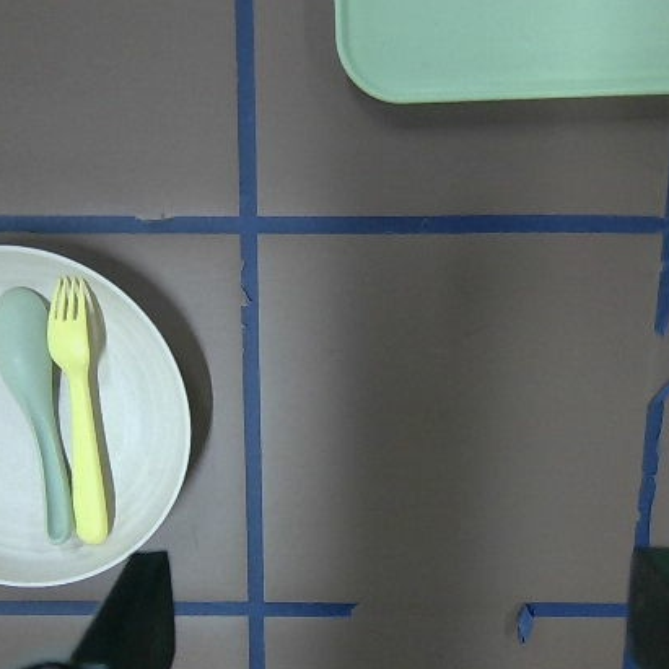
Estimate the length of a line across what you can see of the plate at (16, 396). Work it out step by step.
Actual span ≈ 19.9 cm
Opposite edges: (16, 246), (16, 585)
Apparent span = 585 − 246 = 339 px
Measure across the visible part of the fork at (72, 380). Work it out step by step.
Actual span ≈ 15.6 cm
Opposite edges: (64, 277), (87, 543)
Apparent span = √((87 − 64)² + (543 − 277)²) = 267 px
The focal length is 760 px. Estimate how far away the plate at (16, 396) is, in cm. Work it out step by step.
Depth = focal length × actual span ÷ apparent span = 760 × 19.9 ÷ 339 = 44.6 cm
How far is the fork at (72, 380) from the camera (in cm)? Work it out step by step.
Depth = focal length × actual span ÷ apparent span = 760 × 15.6 ÷ 267 = 44.4 cm
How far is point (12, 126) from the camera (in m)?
0.420
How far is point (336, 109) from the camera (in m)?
0.415
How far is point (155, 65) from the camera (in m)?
0.411
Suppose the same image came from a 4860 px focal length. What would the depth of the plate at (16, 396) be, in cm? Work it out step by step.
Depth = focal length × actual span ÷ apparent span = 4860 × 19.9 ÷ 339 = 285.3 cm
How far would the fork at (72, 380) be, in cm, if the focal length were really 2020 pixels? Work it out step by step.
Depth = focal length × actual span ÷ apparent span = 2020 × 15.6 ÷ 267 = 118.0 cm
